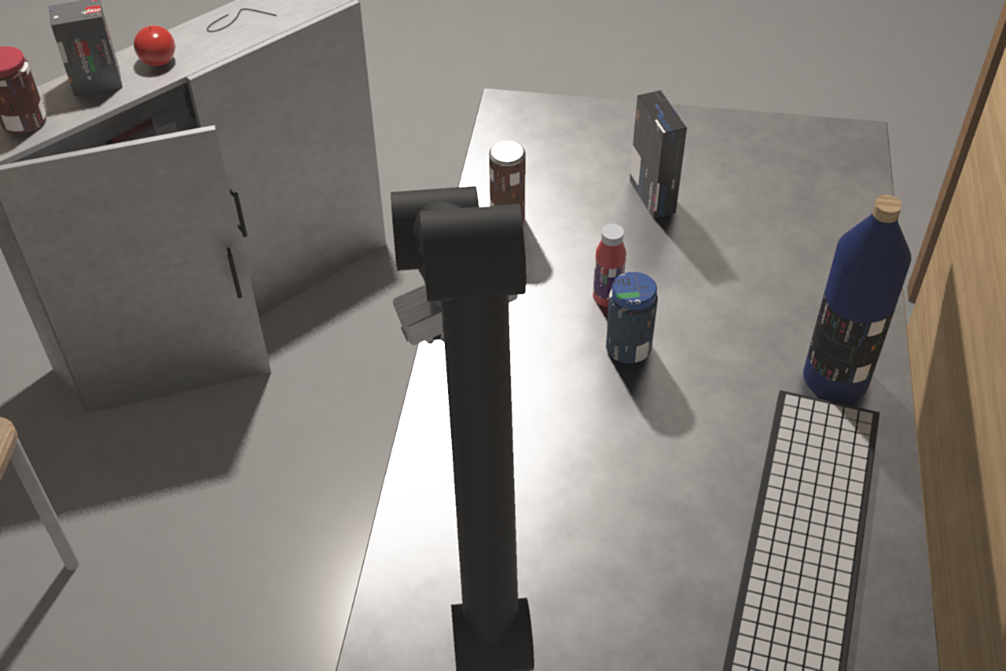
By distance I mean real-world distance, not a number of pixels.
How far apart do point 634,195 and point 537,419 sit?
46.3cm

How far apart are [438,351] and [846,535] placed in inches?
23.00

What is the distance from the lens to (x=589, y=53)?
12.210ft

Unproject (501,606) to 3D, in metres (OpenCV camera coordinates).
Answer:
(-0.001, 0.257, 1.173)

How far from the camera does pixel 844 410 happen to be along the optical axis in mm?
1599

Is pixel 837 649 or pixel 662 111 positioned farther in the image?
pixel 662 111

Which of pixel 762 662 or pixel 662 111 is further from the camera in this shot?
pixel 662 111

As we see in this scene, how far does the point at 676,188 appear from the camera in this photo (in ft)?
6.00

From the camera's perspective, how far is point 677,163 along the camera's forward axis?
70.64 inches

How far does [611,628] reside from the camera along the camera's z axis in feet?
4.63

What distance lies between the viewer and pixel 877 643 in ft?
4.58

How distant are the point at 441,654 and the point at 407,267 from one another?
51.0cm

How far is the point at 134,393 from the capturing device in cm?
281.1

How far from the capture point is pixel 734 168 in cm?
193.9

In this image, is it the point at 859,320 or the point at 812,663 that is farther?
the point at 859,320

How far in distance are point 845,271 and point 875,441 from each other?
23.9 cm

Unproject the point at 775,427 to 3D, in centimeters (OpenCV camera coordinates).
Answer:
(34.8, 11.8, 158.1)
